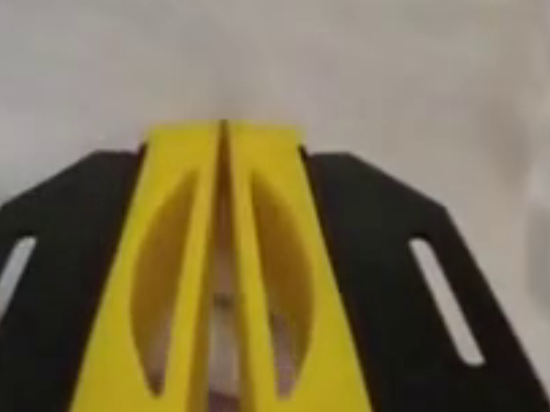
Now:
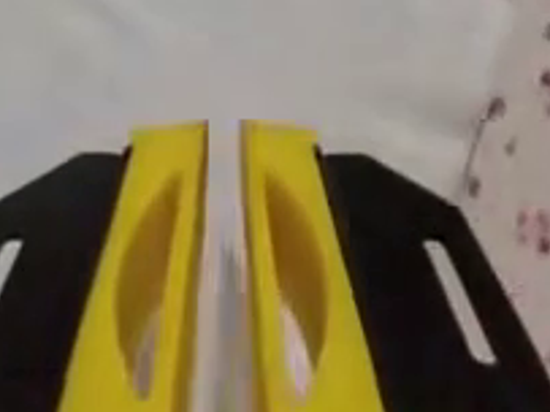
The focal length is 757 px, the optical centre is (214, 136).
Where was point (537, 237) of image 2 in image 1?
out of view
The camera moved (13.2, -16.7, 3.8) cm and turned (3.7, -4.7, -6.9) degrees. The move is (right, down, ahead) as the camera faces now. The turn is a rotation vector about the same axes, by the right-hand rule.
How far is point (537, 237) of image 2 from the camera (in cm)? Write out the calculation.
Match in image 1: out of view, so can't triangulate
Depth ≈ 21.6 cm
